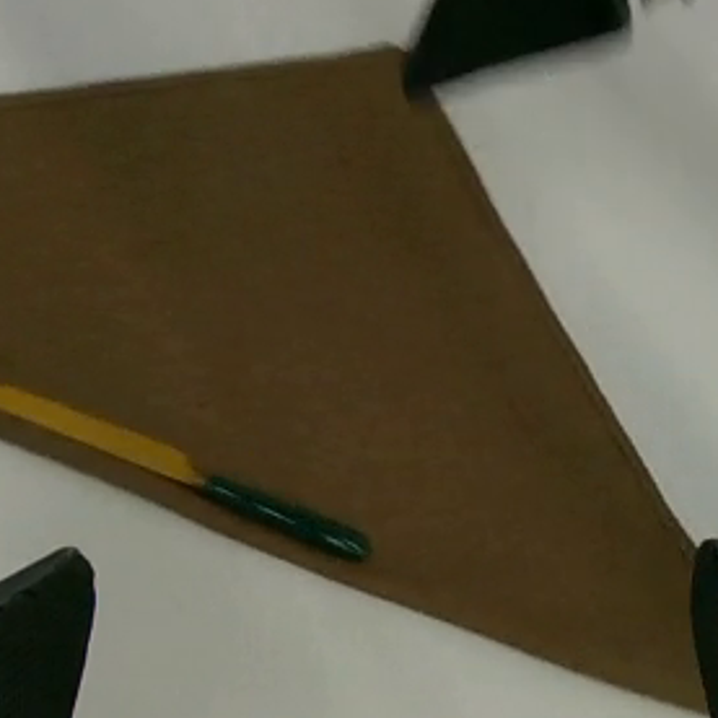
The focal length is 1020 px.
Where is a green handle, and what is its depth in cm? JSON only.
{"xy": [237, 498], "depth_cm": 45.7}
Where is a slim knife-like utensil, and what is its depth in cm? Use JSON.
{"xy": [42, 410], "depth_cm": 44.9}
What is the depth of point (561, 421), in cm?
54.2
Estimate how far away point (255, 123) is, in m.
0.559
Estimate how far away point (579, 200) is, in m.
0.617
